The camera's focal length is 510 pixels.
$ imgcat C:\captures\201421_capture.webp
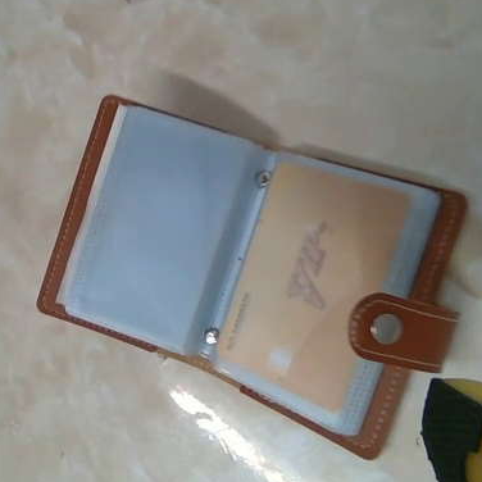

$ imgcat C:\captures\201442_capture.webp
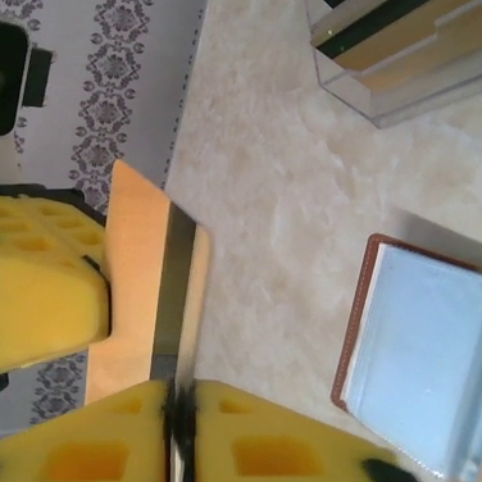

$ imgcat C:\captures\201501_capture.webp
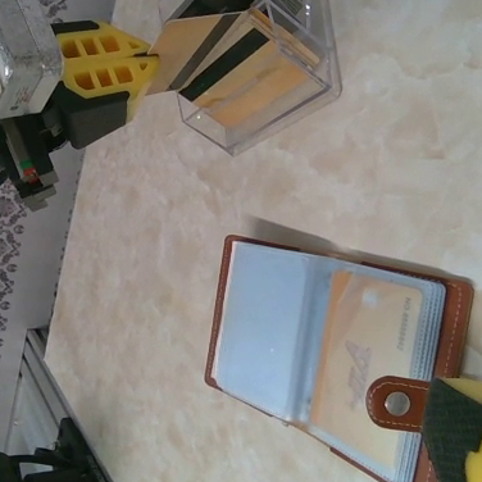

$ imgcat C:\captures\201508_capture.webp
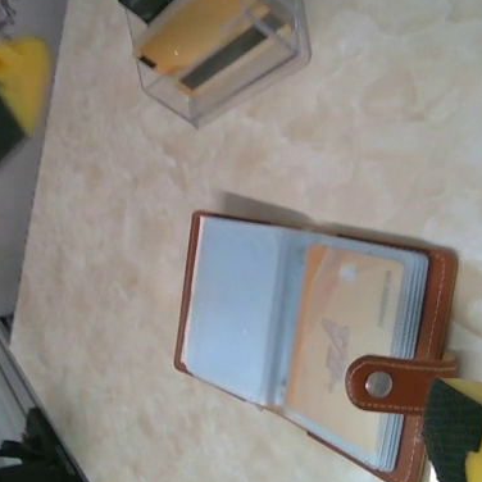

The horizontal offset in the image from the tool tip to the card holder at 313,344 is 6.6 centimetres to the right.
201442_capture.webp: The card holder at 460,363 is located 18.8 centimetres from the end effector's fingertips.
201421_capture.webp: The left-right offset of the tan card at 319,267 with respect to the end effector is 5.4 centimetres to the right.
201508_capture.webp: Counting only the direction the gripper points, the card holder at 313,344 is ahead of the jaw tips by 12.6 centimetres.
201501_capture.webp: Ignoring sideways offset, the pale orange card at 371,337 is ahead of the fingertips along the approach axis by 12.8 centimetres.
